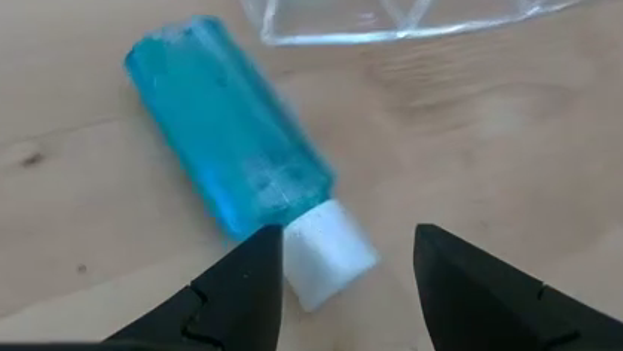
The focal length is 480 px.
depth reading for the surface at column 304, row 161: 13.2 centimetres
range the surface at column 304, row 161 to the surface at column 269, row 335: 5.5 centimetres
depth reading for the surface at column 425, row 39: 19.4 centimetres
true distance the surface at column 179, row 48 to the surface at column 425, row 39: 10.3 centimetres
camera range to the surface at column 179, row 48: 13.7 centimetres
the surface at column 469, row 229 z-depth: 15.8 centimetres
